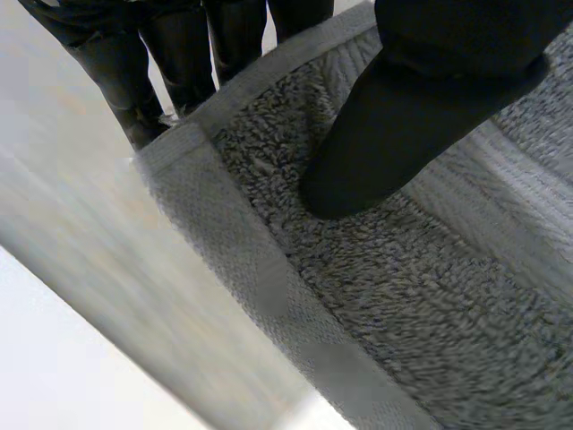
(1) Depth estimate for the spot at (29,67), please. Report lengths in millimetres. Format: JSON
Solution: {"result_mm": 496}
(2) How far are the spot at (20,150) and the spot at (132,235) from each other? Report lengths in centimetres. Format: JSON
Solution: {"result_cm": 19.8}
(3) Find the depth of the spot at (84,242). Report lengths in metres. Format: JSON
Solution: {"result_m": 0.519}
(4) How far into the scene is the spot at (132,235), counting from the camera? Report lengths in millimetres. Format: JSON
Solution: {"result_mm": 527}
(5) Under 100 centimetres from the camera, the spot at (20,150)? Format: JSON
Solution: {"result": true}
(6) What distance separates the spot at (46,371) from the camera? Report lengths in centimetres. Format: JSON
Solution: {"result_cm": 47.9}
